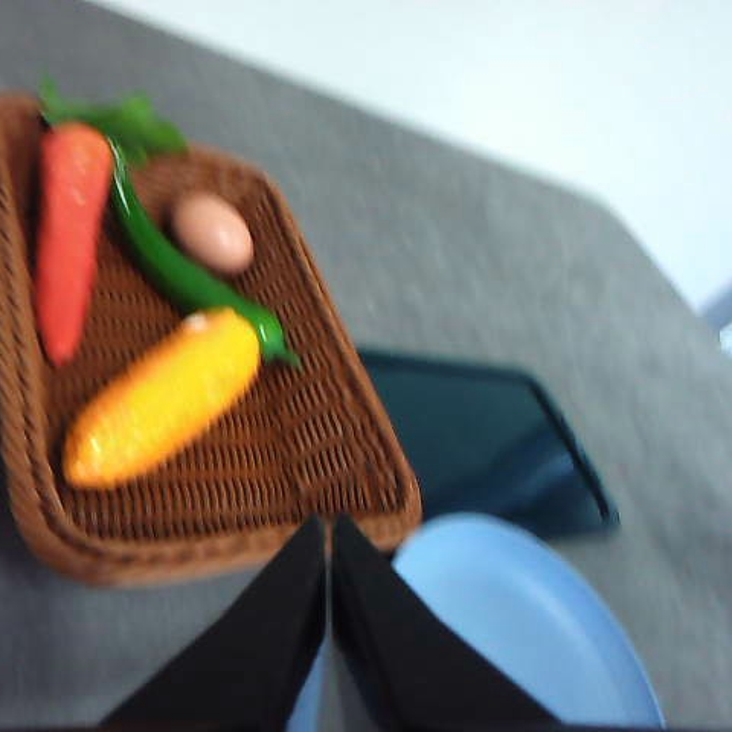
Operator: So is the plate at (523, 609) left of the fingers, or right of them? Answer in a sentence.
Robot: For the plate, it's right.
Operator: So is the green pepper left of the fingers, or right of them? Answer in a sentence.
Robot: For the green pepper, it's left.
Operator: So is the corn left of the fingers, or right of them? Answer in a sentence.
Robot: For the corn, it's left.
Operator: So is the red-orange carrot left of the fingers, or right of them? Answer in a sentence.
Robot: For the red-orange carrot, it's left.
Operator: So is the tan egg left of the fingers, or right of them? Answer in a sentence.
Robot: For the tan egg, it's left.
Operator: Before grasping, in my camera's picture, do I need to go up or down to point straight at the plate? Answer in a sentence.
Robot: I'd say down.
Operator: How far apart are the fingertips and the brown wicker basket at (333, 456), in inches? Tell me briefly.
Robot: 10.4 in, roughly.
Operator: Question for the scene: gripper goes 10 in ahead in its facing direction — is the tan egg still beyond it? Answer yes or no.
Robot: yes
